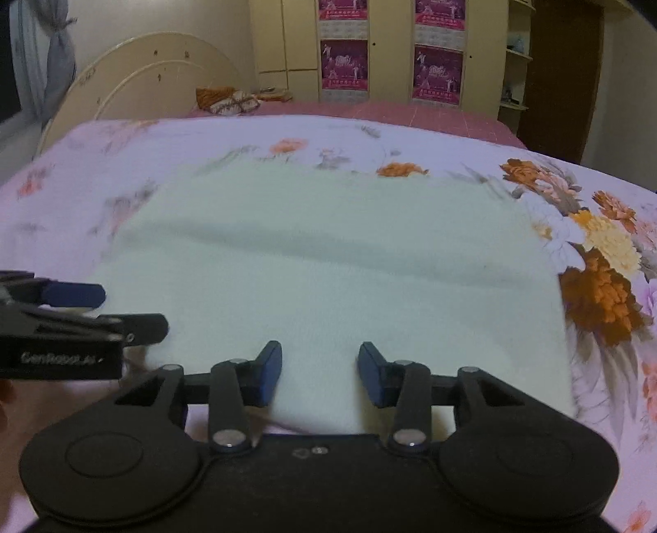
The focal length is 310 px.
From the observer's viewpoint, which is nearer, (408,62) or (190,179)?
(190,179)

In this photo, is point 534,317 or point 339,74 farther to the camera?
point 339,74

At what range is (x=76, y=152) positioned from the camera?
0.48 metres

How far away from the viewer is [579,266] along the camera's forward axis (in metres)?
0.21

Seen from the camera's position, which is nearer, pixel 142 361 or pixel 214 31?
pixel 142 361

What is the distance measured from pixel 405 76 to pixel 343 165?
88.62 inches

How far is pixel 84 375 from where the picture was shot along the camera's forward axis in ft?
0.35

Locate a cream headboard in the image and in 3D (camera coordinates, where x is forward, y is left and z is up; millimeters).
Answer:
[140,86], at (1122, 936, 997)

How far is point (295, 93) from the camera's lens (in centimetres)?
227.9

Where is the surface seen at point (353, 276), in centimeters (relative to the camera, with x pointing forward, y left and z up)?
(20.4, -2.1, 0.3)

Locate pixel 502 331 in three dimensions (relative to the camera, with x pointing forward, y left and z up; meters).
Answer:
(0.163, -0.112, -0.032)

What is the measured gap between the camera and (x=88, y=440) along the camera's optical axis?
44mm

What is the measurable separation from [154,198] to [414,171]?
0.30m

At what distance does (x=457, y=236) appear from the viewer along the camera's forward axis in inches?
8.70

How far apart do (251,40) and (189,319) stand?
107.27 inches

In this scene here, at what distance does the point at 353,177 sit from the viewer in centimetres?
31.6

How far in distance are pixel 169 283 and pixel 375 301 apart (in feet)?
0.49

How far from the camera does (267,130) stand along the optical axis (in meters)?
0.46
